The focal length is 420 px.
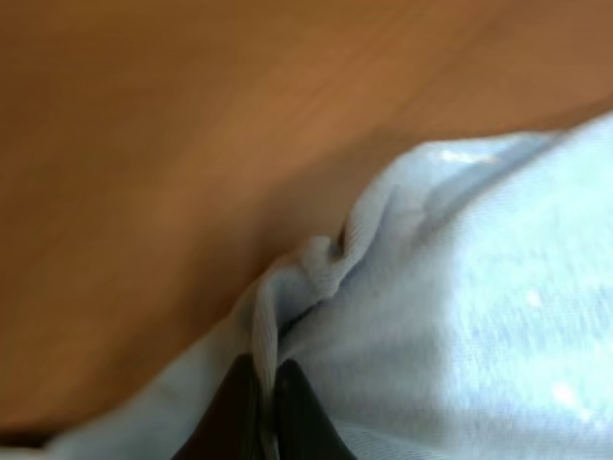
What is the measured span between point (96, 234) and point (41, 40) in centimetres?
7.5

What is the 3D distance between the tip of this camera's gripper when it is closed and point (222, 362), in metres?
0.02

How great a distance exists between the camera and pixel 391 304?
0.365 feet

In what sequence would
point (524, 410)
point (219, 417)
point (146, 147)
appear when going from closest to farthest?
point (219, 417) → point (524, 410) → point (146, 147)

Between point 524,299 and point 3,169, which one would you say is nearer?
point 524,299

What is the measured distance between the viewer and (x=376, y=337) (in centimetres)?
11.1

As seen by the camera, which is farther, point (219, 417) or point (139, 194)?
point (139, 194)

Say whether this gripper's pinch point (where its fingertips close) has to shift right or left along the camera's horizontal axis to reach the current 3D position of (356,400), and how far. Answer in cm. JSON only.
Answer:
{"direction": "right", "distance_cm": 2.2}

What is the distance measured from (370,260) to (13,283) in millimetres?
113

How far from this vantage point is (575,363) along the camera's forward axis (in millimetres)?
108

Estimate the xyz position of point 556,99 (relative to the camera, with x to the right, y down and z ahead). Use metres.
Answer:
(0.069, -0.036, 0.121)

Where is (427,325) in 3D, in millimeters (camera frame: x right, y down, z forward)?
(31, 25, 110)

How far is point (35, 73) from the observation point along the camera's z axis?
0.14 metres

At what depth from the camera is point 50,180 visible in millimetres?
130

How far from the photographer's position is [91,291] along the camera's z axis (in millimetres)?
123

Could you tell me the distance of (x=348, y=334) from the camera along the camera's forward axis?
111 mm

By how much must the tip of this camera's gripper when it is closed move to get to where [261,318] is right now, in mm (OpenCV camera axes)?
(-3, -10, 16)

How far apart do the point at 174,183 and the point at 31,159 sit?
0.173 ft

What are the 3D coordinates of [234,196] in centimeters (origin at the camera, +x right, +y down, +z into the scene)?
(-2.2, -1.0, 12.4)

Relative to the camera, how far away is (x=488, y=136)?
0.12 m

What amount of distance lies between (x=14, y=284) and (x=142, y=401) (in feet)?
0.19

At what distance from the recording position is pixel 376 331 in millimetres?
111

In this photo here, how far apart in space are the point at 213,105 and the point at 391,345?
0.09 metres

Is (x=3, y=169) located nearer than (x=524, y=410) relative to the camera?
No

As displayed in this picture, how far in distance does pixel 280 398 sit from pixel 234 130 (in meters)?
0.08

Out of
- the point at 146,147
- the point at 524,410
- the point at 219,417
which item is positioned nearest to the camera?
the point at 219,417

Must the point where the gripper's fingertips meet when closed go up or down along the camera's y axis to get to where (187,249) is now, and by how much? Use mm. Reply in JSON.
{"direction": "up", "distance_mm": 28}
